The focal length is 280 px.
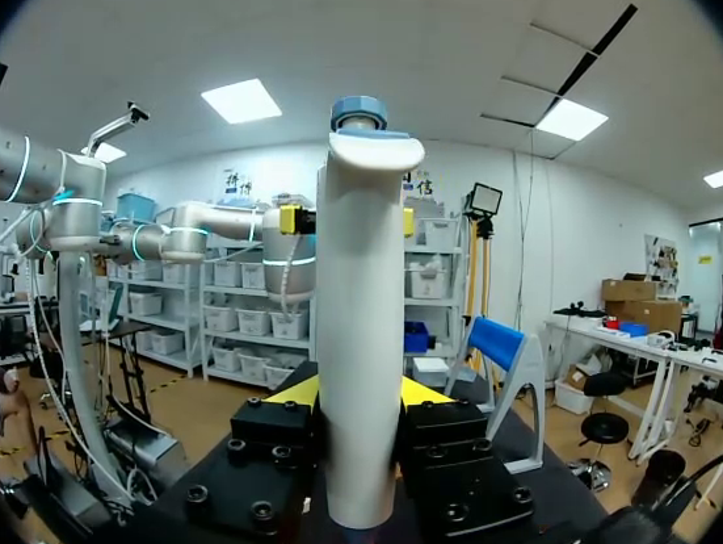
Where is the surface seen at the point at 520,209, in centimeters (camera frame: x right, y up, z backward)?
(173.0, 68.7, -261.5)

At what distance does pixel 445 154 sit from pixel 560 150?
1441mm

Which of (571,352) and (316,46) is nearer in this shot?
(316,46)

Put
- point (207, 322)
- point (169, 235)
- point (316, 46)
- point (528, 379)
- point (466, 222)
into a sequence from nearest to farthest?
point (528, 379) < point (169, 235) < point (316, 46) < point (466, 222) < point (207, 322)

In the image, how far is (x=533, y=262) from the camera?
2.585 meters

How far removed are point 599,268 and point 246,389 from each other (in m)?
4.201

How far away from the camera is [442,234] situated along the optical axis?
2.156 metres

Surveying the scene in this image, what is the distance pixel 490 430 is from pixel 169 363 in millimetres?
3152

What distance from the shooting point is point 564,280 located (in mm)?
2540

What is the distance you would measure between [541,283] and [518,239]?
54.5cm

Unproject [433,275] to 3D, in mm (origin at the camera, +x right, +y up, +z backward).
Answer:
(556, -24, -2086)

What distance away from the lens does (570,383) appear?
5.839ft

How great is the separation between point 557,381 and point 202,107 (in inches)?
163.99

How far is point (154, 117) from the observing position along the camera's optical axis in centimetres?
190.4

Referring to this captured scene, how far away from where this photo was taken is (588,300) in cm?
249.4

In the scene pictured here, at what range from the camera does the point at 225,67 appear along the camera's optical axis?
4.886 ft

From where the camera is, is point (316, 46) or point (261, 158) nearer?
point (316, 46)

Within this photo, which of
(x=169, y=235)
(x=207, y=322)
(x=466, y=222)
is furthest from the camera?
(x=207, y=322)

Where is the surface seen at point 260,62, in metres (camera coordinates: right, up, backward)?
(-0.742, 1.547, -1.507)

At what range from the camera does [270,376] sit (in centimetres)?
212.0

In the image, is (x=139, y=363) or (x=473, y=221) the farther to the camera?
(x=139, y=363)

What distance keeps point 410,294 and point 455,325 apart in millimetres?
664

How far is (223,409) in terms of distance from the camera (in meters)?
1.823
